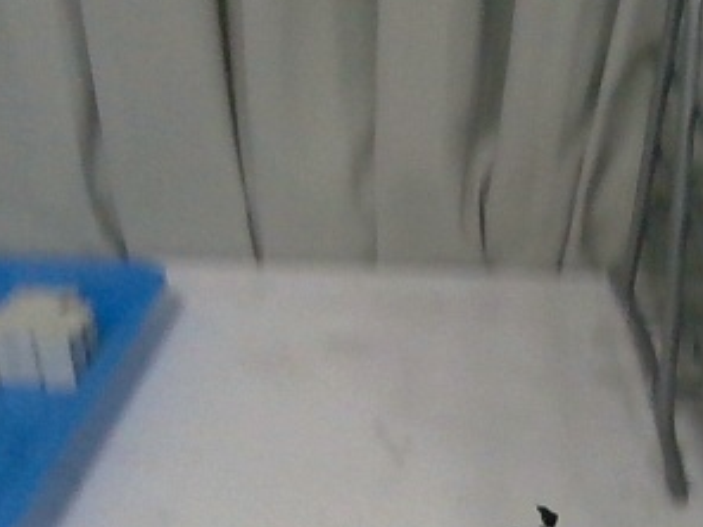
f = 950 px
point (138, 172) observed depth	72.7 cm
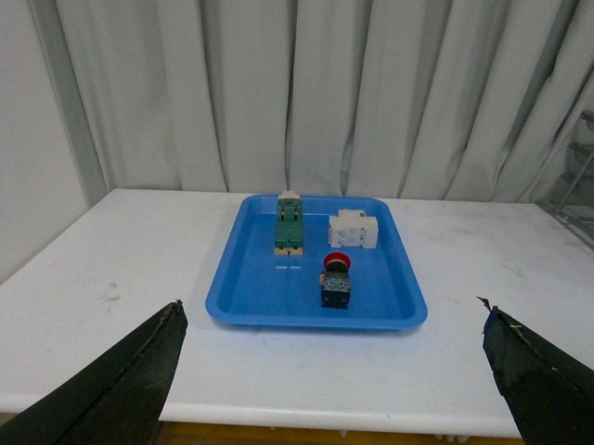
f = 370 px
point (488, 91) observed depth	60.6 cm
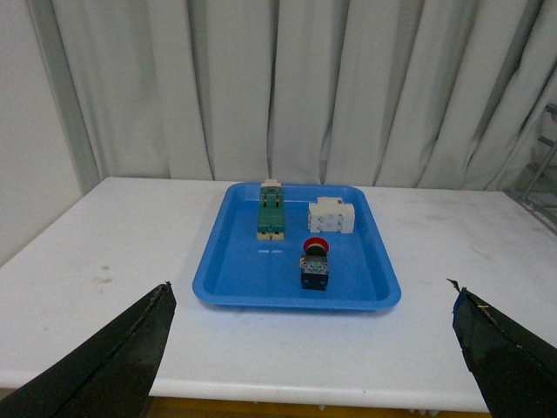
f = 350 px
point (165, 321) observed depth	9.4 cm
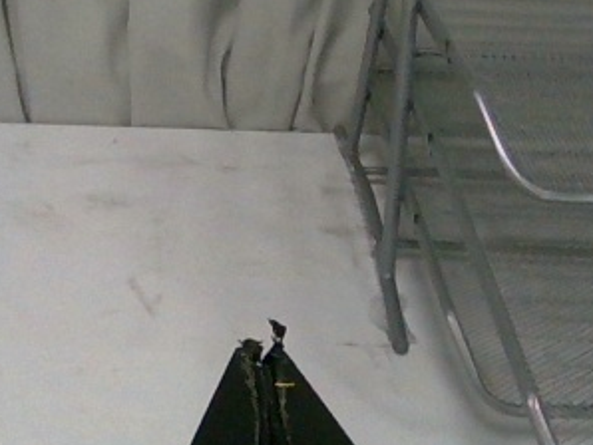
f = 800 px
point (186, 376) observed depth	46.6 cm
